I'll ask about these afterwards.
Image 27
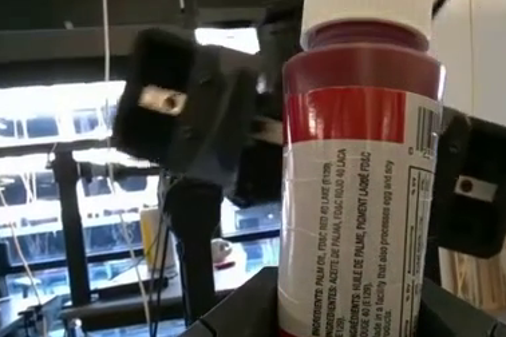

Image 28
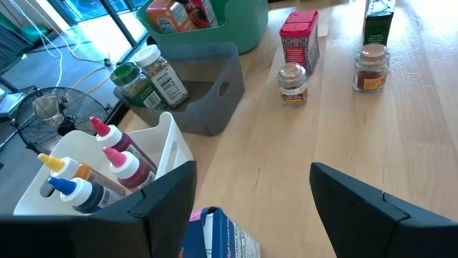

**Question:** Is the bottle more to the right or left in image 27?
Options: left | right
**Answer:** right

